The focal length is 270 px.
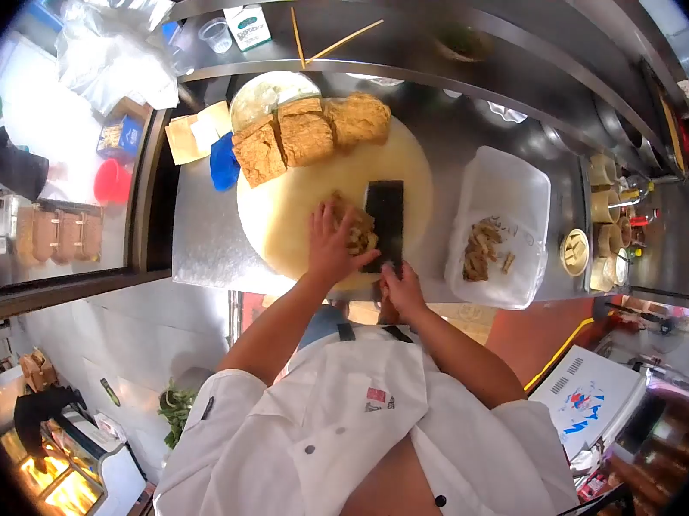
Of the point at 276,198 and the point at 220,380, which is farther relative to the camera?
the point at 276,198

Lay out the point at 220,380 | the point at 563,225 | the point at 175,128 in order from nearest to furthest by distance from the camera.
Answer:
the point at 220,380
the point at 175,128
the point at 563,225

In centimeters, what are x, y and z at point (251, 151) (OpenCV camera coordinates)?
(-21.3, -23.9, 53.7)

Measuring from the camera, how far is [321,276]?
1.718 feet

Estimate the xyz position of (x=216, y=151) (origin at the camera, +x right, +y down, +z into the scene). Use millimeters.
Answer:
(-354, -286, 619)

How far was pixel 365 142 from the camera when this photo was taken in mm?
563

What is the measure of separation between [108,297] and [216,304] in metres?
0.96

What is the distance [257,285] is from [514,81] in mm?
1685

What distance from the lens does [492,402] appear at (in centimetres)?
33.5

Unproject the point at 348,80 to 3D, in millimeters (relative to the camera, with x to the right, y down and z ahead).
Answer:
(8, -517, 645)

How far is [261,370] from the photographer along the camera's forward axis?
42.6cm

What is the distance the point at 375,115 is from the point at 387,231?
0.27 m

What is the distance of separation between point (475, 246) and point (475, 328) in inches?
48.71

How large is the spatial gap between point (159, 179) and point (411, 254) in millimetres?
803

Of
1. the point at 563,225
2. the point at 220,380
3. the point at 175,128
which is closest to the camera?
the point at 220,380

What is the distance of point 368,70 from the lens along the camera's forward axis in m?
0.62

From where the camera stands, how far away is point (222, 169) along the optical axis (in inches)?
24.76

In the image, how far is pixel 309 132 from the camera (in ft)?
1.70

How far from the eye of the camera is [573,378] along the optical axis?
131.5 cm

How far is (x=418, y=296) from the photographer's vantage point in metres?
0.53

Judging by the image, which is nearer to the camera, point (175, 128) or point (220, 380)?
point (220, 380)

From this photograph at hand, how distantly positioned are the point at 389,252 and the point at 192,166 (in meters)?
0.60
